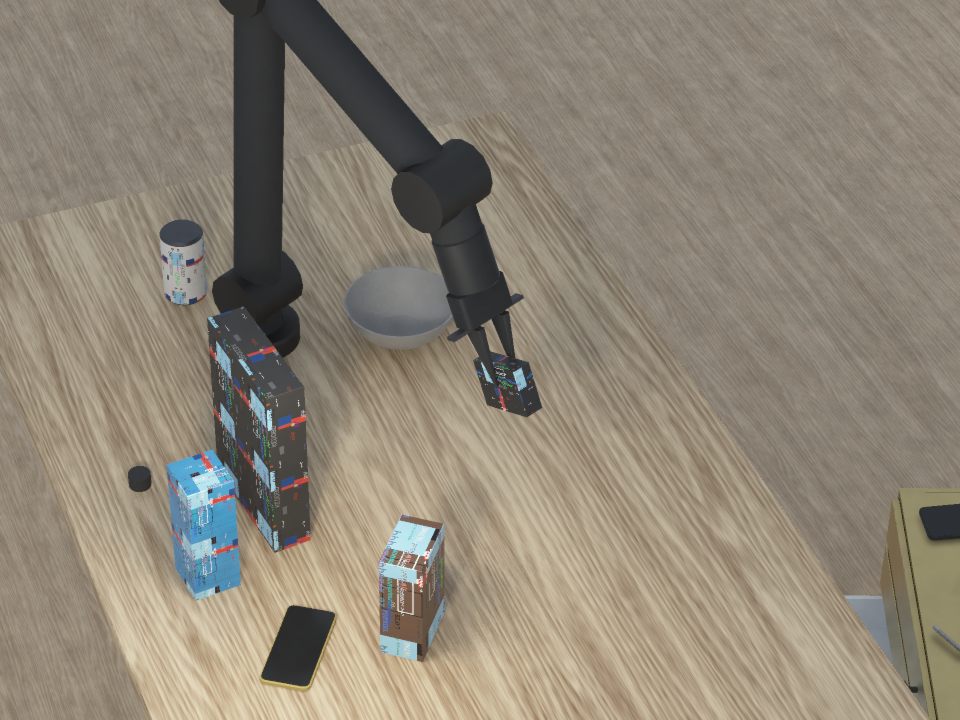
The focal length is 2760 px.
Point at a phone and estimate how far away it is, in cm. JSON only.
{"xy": [298, 648], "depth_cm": 368.0}
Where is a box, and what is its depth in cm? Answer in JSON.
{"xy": [411, 588], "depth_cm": 358.9}
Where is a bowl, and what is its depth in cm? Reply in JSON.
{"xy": [398, 306], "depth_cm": 423.0}
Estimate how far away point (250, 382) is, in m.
3.684
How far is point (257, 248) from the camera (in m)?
4.017
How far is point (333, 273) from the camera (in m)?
4.304
